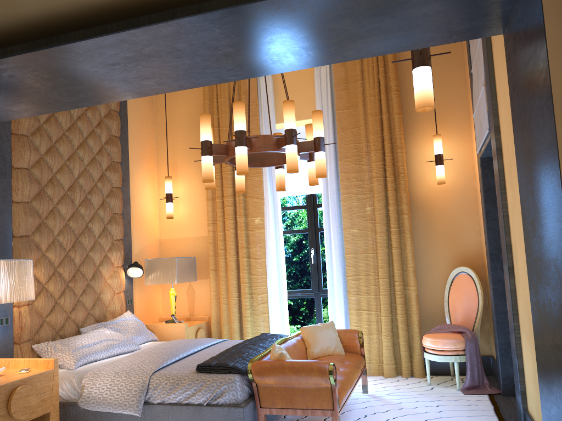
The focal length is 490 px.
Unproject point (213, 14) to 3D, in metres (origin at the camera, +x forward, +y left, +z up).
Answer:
(1.57, 0.22, 0.67)

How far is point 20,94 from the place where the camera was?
216 centimetres

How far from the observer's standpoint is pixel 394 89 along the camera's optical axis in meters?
5.40

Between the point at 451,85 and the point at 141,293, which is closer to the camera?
the point at 451,85

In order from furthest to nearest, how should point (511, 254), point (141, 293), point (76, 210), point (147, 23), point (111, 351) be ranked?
point (141, 293)
point (76, 210)
point (111, 351)
point (511, 254)
point (147, 23)

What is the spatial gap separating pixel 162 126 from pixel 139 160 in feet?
2.23

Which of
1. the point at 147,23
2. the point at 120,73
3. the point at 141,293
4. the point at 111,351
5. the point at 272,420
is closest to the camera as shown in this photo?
the point at 147,23

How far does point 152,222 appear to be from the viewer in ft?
20.5

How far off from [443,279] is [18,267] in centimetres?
409

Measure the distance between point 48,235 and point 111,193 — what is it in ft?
3.58

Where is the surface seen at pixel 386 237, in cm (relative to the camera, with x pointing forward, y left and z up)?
(530, -114, -18)

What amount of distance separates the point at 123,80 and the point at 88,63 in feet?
0.66

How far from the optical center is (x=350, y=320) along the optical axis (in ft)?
17.9

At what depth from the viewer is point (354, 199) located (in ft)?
18.0

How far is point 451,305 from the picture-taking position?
16.8ft

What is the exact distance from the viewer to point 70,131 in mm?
4776

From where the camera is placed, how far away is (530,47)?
1432mm

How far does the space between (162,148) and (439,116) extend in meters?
3.49

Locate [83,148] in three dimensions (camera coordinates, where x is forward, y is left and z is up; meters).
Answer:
(4.93, 2.00, 0.73)

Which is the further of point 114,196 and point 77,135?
point 114,196

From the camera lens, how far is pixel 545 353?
1.57 metres

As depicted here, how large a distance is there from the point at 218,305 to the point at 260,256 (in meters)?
0.79

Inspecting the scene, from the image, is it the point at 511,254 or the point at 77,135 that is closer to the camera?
the point at 511,254
